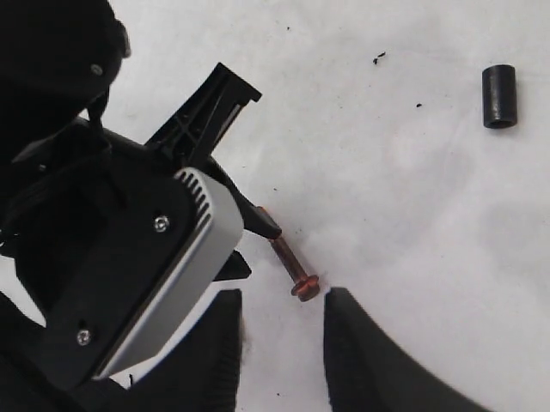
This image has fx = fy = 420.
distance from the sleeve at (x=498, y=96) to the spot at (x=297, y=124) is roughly 4.9 in
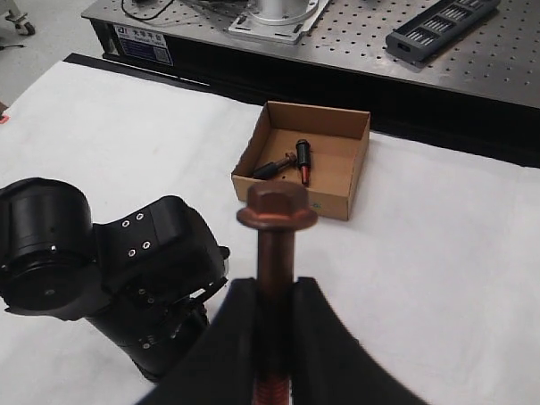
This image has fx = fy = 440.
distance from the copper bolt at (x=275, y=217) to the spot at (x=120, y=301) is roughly 9.4 in
